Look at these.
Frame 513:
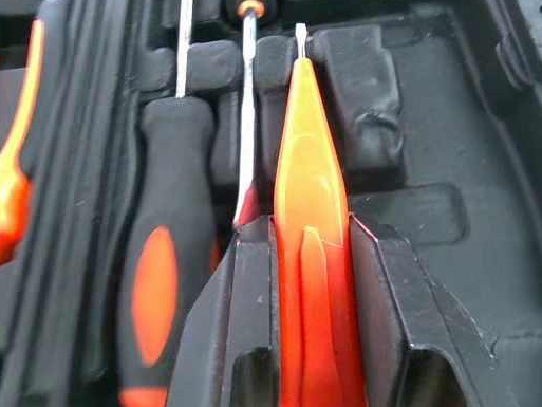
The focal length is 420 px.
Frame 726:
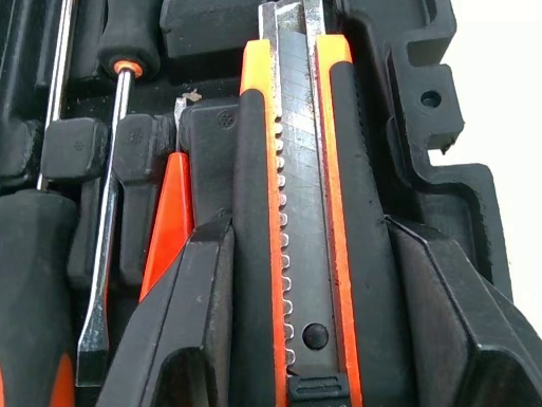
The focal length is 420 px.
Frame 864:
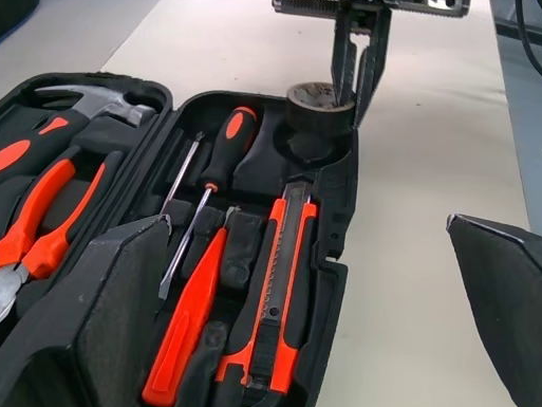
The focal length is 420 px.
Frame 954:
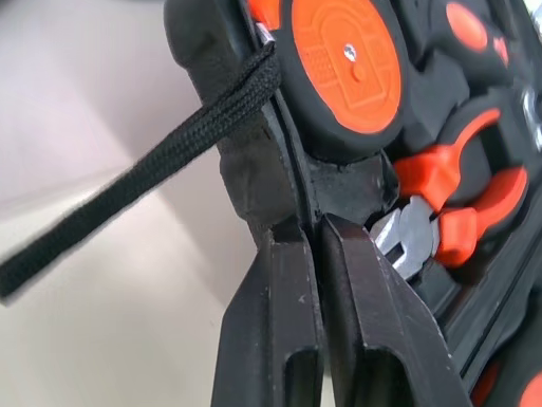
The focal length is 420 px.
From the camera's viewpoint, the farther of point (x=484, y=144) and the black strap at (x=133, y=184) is point (x=484, y=144).
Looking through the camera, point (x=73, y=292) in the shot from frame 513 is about 11 cm away.
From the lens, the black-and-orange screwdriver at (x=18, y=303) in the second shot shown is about 11 cm away.
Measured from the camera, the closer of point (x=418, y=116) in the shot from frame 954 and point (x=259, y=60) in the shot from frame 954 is point (x=259, y=60) in the shot from frame 954.
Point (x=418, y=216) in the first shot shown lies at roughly 12 cm from the camera.
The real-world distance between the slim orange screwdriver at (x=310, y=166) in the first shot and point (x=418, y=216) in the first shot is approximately 4 cm.
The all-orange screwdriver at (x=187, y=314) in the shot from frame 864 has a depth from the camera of 22 cm.
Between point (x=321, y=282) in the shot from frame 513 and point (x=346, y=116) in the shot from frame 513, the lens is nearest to point (x=321, y=282) in the shot from frame 513.
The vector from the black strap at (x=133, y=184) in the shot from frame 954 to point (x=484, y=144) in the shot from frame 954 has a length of 16 cm.
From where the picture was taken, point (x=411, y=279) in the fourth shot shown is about 14 cm away.
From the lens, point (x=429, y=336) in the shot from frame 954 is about 6 cm away.
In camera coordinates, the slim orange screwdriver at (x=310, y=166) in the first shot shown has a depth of 10 cm.
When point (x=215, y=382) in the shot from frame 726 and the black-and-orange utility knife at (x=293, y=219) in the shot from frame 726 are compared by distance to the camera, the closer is point (x=215, y=382) in the shot from frame 726.
